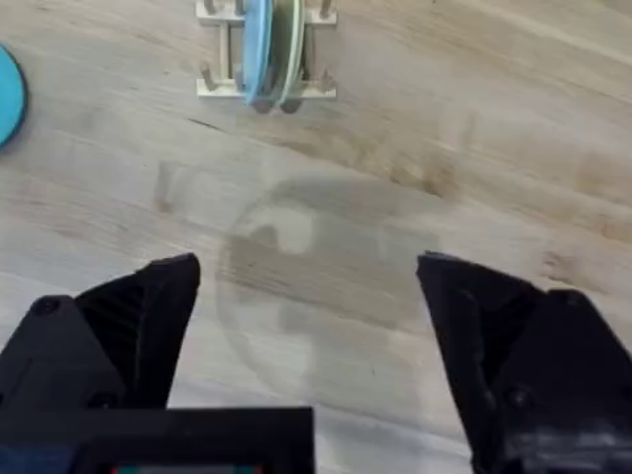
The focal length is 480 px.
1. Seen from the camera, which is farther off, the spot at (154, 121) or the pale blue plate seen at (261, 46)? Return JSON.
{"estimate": "spot at (154, 121)"}
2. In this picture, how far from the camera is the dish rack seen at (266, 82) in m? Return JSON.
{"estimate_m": 0.378}
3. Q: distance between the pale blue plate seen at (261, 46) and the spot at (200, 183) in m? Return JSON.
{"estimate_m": 0.152}
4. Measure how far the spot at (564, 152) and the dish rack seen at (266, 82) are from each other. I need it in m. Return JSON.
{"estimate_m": 0.303}
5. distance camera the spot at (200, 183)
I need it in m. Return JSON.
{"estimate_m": 0.444}
